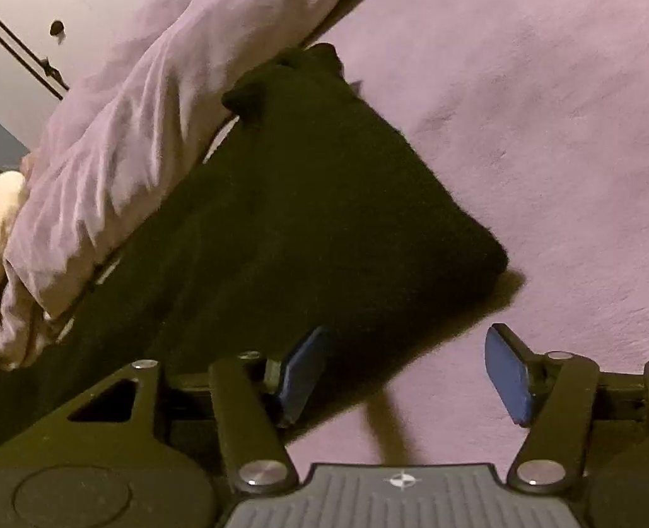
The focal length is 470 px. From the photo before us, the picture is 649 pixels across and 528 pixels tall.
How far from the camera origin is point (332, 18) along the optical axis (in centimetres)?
47.6

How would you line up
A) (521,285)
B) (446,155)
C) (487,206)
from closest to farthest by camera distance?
(521,285), (487,206), (446,155)

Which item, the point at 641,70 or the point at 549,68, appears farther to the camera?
the point at 549,68

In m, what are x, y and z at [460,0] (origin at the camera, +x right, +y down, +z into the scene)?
(0.097, -0.198, 0.304)

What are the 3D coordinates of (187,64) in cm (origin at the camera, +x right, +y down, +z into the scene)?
(-15.8, -21.4, 47.2)

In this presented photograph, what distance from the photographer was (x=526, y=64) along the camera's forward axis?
217 millimetres

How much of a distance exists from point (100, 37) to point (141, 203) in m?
1.818

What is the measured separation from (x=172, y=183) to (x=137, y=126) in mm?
80

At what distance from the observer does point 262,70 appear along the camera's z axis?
1.057 ft

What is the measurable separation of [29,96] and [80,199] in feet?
6.599

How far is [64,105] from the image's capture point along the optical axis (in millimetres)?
835

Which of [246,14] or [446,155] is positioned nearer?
[446,155]

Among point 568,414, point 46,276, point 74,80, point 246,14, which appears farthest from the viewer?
point 74,80

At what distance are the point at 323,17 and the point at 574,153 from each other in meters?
0.397

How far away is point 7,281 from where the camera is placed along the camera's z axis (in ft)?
1.948

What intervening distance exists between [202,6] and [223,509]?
53.3cm

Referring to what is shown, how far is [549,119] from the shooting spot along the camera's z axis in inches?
7.43

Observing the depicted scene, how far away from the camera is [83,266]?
22.03 inches

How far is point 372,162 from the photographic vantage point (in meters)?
0.202

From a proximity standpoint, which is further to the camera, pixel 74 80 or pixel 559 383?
pixel 74 80

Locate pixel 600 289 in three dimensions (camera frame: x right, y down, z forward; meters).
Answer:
(0.089, 0.010, 0.134)

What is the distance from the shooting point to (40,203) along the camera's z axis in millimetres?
576

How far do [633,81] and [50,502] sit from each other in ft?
0.761
